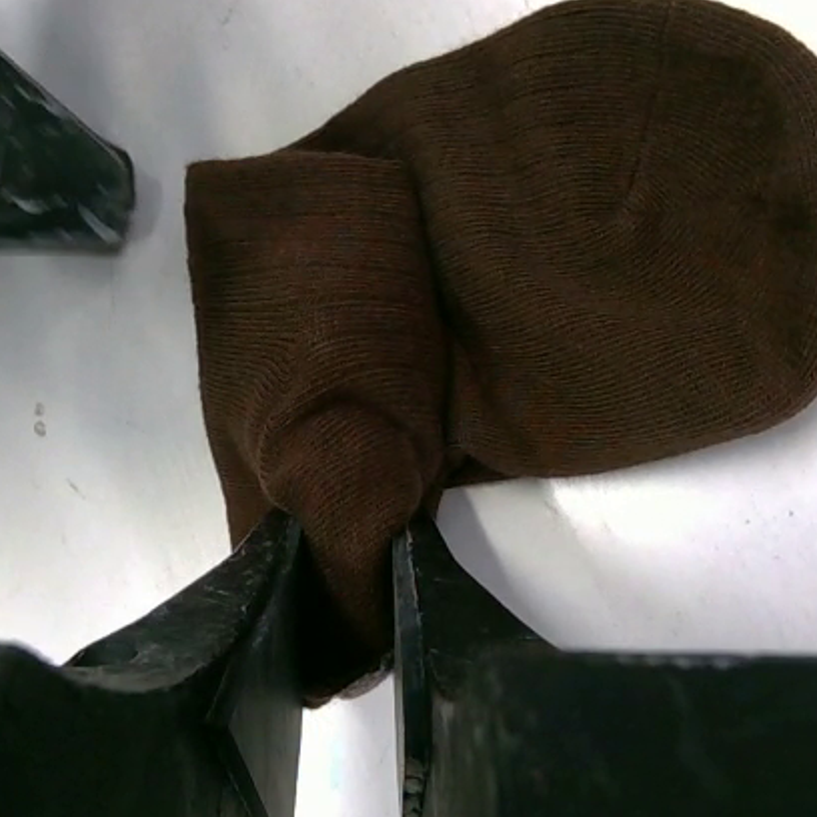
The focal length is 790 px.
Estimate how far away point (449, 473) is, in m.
0.143
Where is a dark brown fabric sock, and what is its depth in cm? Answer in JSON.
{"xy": [577, 247], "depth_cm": 12.8}
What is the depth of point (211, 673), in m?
0.068
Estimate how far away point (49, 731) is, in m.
0.038
